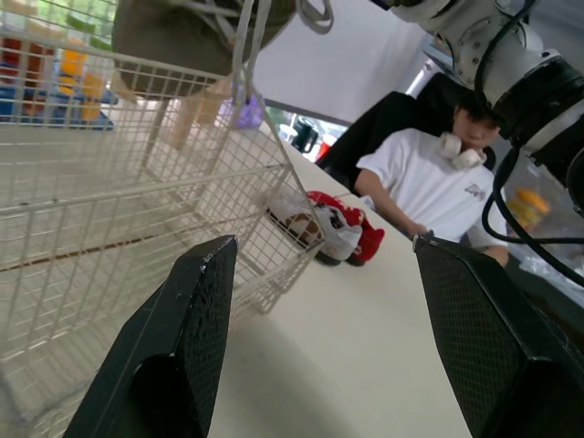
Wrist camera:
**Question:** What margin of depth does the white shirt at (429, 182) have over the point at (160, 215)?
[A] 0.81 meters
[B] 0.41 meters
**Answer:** A

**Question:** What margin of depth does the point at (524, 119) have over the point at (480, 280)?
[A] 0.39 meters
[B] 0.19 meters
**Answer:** B

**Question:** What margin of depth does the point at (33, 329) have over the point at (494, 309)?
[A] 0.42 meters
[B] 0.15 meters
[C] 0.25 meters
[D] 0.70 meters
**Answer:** B

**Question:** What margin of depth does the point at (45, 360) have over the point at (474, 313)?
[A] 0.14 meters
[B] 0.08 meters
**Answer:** A

